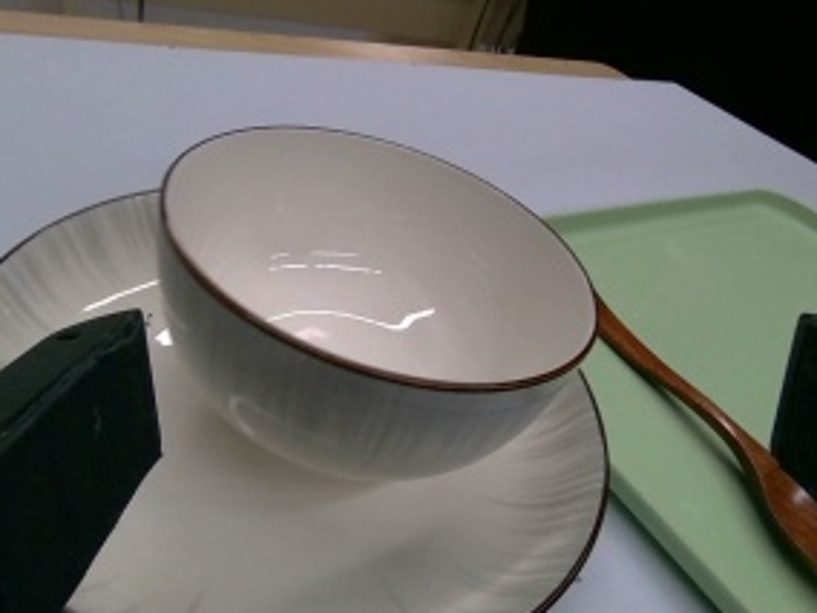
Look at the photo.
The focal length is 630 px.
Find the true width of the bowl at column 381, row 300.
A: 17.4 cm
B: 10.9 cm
B
